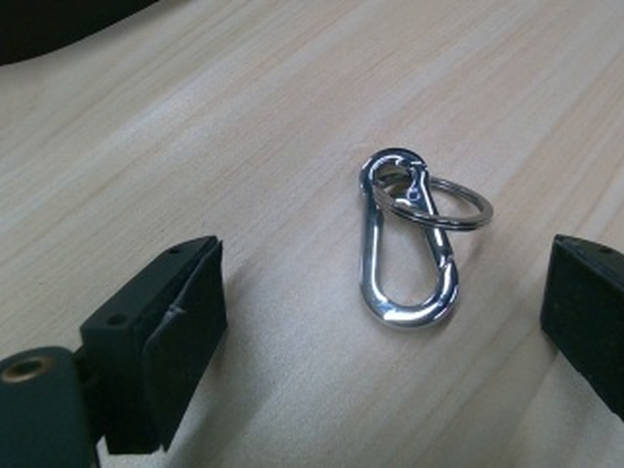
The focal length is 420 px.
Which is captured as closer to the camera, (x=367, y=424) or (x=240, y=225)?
(x=367, y=424)

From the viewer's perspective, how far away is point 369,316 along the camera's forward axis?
10.3 centimetres

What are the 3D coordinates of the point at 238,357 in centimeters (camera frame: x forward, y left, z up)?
(10.1, 1.7, -2.9)

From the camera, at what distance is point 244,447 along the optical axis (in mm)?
93

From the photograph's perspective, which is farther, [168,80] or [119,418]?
[168,80]

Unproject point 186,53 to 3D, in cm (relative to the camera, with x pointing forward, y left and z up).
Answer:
(14.6, 4.2, 6.1)

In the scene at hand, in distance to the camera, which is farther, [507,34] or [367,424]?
[507,34]

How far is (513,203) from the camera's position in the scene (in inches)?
4.50

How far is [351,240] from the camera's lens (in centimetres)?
11.2

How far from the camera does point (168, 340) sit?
68mm

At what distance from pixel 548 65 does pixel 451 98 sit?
0.125 feet

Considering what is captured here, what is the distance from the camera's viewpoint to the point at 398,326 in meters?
0.100

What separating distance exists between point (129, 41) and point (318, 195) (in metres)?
0.091

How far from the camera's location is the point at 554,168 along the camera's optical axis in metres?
0.119

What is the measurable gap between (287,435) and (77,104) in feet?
0.387

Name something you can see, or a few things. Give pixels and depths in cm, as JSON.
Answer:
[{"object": "wooden table", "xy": [172, 147], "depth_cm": 12.8}]

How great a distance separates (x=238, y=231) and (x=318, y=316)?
3.2 cm

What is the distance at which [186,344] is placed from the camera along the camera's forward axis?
7.4 centimetres
